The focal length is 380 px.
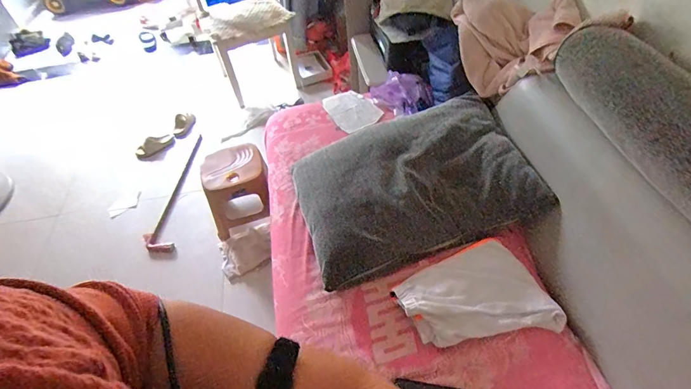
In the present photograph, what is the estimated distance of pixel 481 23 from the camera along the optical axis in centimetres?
115.8

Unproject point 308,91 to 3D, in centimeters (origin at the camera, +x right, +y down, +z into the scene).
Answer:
(-20.8, -57.9, 215.2)

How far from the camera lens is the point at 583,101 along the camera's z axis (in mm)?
858

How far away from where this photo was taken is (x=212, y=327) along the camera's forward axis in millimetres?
323

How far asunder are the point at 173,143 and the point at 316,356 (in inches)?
72.68

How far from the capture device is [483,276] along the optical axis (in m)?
0.925

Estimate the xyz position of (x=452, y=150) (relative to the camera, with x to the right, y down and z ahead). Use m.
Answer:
(0.297, -0.123, 1.066)

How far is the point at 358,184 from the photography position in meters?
1.025

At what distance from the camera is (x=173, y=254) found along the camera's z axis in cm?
155.7

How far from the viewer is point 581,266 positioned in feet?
2.878

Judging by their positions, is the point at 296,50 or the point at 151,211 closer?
the point at 151,211

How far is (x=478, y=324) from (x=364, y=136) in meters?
0.585

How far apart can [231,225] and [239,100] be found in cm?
81.2

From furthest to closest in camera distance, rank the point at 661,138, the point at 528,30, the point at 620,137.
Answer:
the point at 528,30, the point at 620,137, the point at 661,138

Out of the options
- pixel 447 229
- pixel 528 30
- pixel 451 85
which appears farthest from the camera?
pixel 451 85

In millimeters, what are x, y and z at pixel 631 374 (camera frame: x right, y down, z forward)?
(580, 365, 778)

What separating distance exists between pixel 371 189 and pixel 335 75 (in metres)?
1.246

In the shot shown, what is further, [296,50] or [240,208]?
[296,50]

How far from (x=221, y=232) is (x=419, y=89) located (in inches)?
37.00

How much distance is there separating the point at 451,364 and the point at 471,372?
45mm

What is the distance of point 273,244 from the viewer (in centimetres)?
113.7

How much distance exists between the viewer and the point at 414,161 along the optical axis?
1.077 metres

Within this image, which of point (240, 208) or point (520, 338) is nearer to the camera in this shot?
point (520, 338)
